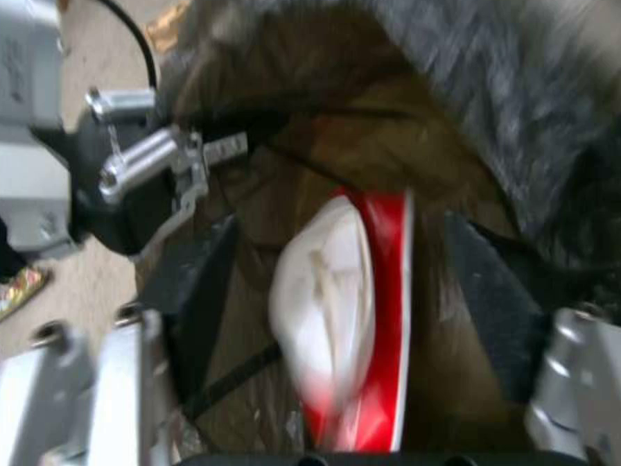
camera range to point (102, 220):
20.2 cm
nearer the camera, point (103, 278) or point (125, 233):
Point (125, 233)
measured depth of point (119, 73):
112.8 cm
